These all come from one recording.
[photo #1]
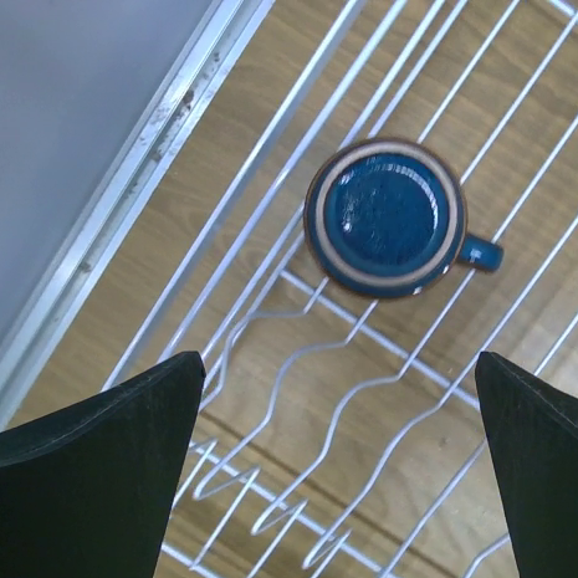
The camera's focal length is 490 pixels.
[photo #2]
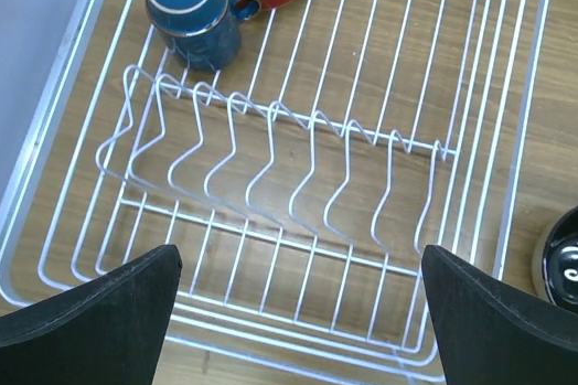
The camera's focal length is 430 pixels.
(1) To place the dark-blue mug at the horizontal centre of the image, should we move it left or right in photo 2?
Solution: Right
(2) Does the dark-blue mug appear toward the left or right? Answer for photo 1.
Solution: Right
